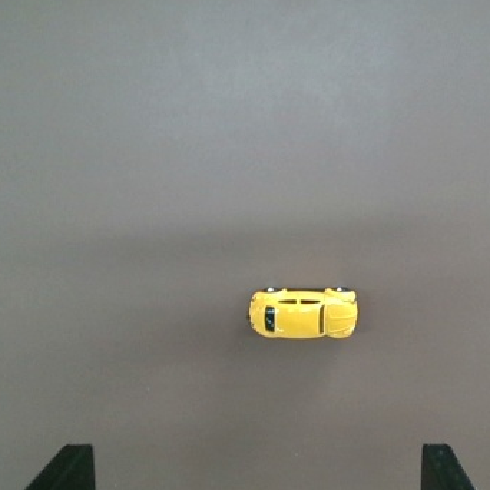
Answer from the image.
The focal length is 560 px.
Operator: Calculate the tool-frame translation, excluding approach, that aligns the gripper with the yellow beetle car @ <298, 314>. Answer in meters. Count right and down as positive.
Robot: [0.01, 0.04]
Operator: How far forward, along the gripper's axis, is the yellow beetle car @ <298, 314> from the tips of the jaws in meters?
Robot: 0.37
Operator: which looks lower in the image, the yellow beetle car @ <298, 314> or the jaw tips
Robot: the jaw tips
